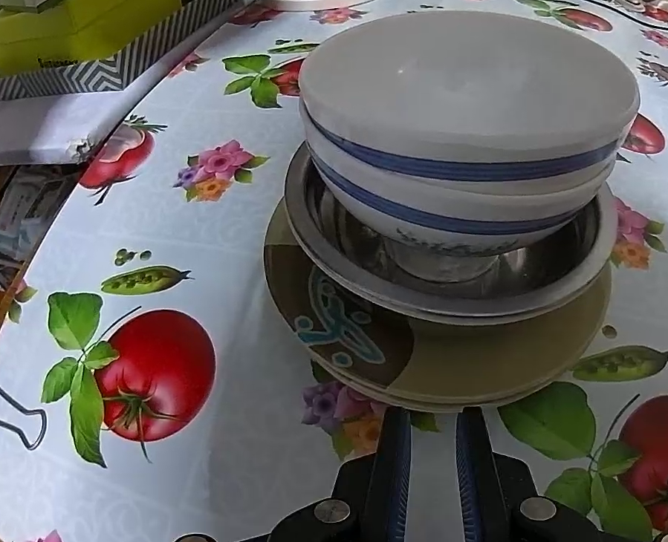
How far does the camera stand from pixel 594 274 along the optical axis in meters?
0.134

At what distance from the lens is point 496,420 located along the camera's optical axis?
0.169m

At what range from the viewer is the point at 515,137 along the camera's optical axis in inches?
3.85

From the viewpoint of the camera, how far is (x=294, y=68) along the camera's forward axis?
35.0 centimetres

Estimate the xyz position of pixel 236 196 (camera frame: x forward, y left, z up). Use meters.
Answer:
(0.263, 0.058, 0.044)

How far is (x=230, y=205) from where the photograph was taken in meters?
0.259

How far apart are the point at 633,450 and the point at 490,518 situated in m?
0.130

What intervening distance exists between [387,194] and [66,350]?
0.194 meters

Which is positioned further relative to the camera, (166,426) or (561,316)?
(166,426)

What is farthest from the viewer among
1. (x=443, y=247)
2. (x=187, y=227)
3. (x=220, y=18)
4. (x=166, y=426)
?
(x=220, y=18)

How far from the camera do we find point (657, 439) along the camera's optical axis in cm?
15.1

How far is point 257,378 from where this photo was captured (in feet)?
0.635

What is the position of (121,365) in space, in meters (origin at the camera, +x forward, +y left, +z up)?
(0.204, 0.106, -0.043)

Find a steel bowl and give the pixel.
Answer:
(539,273)

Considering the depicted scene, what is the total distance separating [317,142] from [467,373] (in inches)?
3.57

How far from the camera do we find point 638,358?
0.175 metres

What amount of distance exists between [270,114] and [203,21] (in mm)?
246

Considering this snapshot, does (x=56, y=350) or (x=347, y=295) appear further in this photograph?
(x=56, y=350)
